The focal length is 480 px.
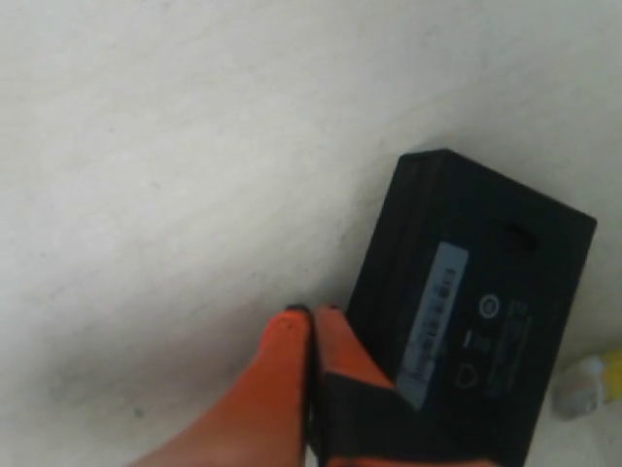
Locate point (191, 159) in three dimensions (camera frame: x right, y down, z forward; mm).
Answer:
(-29, -13, 118)

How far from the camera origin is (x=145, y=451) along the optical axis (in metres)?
0.116

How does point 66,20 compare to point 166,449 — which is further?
point 66,20

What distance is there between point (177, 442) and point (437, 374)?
2.57 inches

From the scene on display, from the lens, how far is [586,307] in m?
0.158

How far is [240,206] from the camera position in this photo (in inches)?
4.81

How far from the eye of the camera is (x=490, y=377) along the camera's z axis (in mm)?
113

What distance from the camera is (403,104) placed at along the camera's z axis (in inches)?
5.36

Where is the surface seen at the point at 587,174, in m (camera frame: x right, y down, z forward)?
(0.091, -0.012, 0.157)

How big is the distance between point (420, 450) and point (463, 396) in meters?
0.053

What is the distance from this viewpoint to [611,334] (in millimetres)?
162

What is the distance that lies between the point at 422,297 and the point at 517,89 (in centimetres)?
7.9

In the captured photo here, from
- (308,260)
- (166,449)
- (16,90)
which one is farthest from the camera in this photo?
(308,260)

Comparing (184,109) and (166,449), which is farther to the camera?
(184,109)

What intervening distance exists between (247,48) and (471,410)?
0.336 ft

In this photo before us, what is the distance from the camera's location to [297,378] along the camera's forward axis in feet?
0.271

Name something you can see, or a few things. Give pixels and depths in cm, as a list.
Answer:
- box (486, 243): 11.3 cm

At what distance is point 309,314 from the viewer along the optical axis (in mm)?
117
